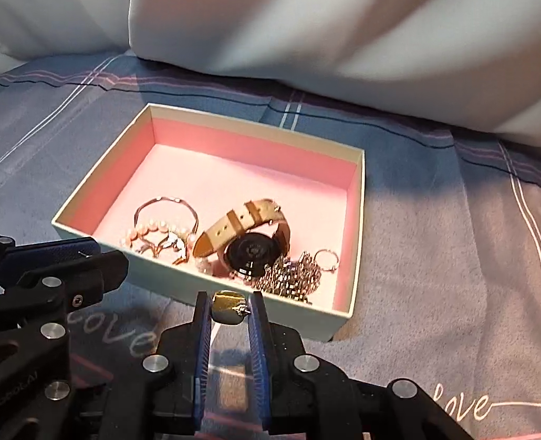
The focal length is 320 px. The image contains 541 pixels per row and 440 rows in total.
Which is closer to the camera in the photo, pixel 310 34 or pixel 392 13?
pixel 392 13

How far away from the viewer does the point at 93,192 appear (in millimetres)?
218

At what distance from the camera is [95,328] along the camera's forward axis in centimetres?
18.3

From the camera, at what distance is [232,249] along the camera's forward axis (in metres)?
0.232

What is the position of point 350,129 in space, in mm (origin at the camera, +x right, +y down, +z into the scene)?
(92, -101, 346)

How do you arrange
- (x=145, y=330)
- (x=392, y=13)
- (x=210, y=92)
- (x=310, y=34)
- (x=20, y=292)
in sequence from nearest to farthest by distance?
(x=20, y=292) → (x=145, y=330) → (x=392, y=13) → (x=310, y=34) → (x=210, y=92)

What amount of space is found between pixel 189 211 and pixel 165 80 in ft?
0.778

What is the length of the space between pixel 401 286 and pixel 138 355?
193mm

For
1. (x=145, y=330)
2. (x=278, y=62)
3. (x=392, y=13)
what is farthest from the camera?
(x=278, y=62)

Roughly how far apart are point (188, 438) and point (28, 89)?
543 mm

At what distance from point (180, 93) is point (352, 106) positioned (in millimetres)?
215

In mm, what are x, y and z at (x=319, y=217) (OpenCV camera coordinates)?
(41, -2, 271)

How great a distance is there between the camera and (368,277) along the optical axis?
0.236 m

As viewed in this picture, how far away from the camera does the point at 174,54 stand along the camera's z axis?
1.113 feet

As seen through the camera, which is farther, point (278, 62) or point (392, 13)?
point (278, 62)

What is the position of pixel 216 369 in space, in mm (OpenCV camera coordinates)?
(-32, 94, 184)

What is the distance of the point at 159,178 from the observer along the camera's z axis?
0.278 meters

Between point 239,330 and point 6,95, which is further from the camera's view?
point 6,95

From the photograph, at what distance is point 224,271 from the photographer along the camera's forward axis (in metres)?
0.227

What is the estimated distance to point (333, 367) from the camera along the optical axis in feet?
0.263

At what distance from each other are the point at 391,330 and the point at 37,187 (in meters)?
0.336

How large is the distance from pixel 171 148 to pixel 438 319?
28.2cm

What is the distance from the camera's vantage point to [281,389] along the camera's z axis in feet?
0.242
